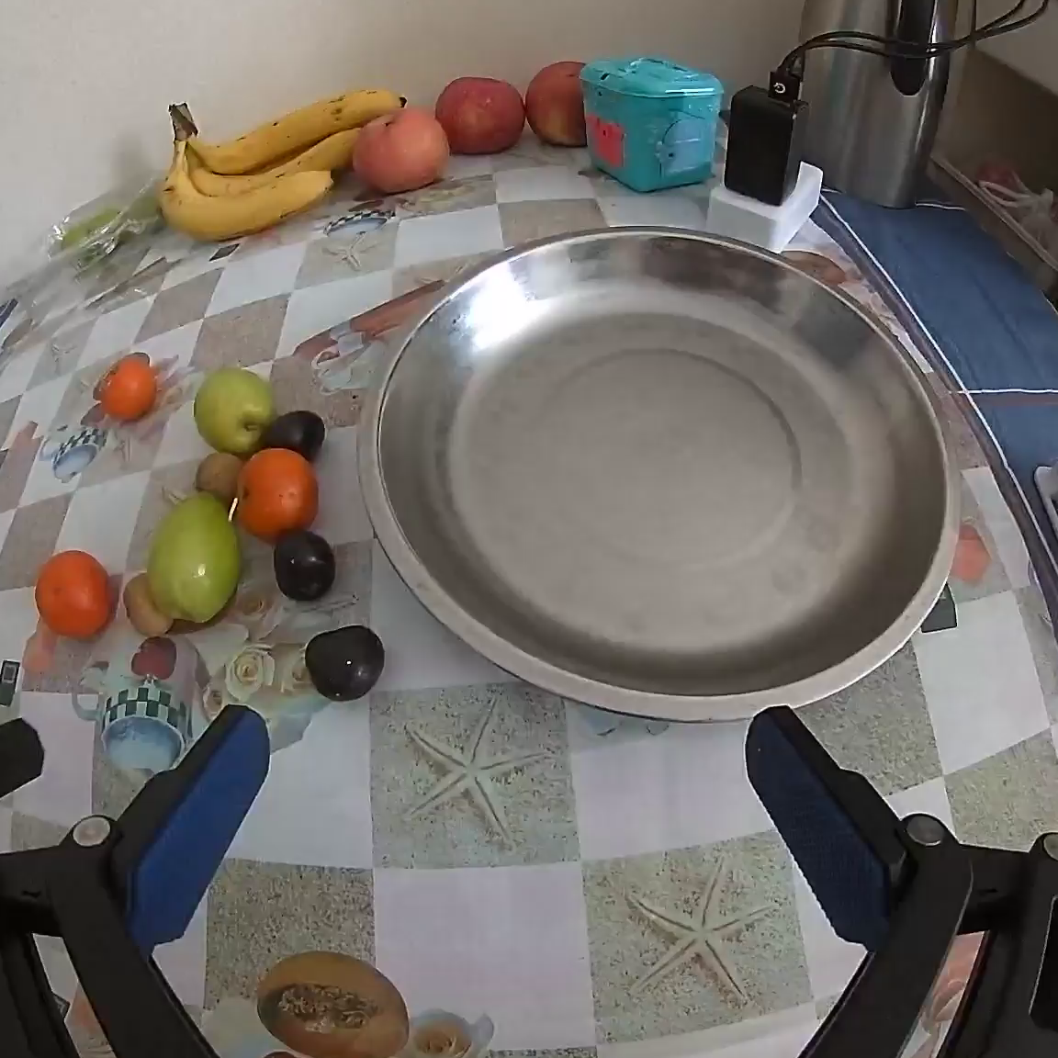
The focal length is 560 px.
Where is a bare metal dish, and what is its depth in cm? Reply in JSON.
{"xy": [875, 359], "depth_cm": 20.0}
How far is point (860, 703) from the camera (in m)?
0.162
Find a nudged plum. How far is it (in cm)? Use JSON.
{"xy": [344, 662], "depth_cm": 17.4}
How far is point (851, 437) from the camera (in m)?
0.208
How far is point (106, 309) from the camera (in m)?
0.355
